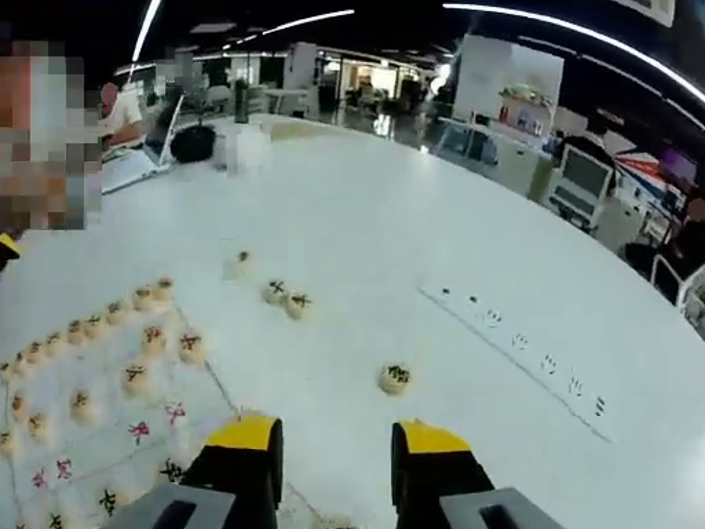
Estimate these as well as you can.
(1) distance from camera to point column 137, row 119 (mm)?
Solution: 1069 mm.
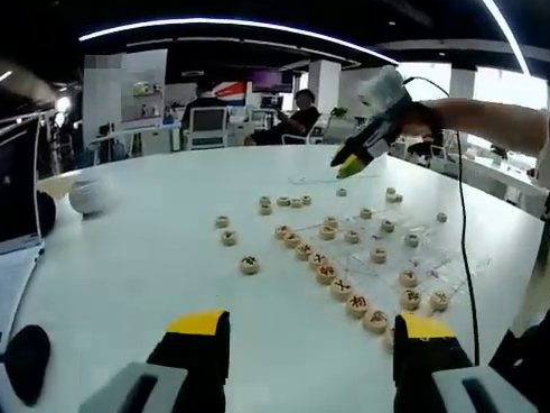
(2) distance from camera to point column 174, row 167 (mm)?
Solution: 769 mm.
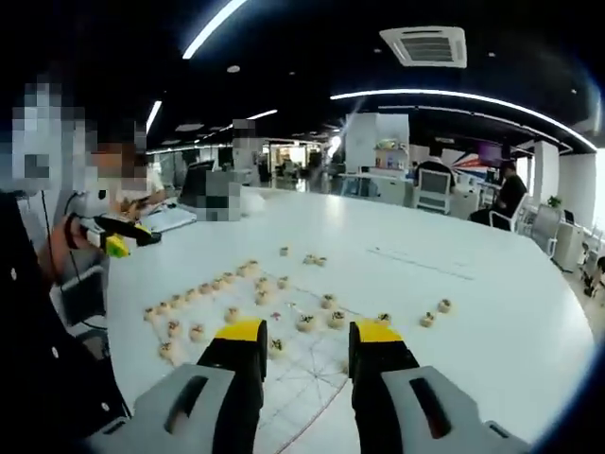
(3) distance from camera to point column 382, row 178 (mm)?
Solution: 3033 mm.
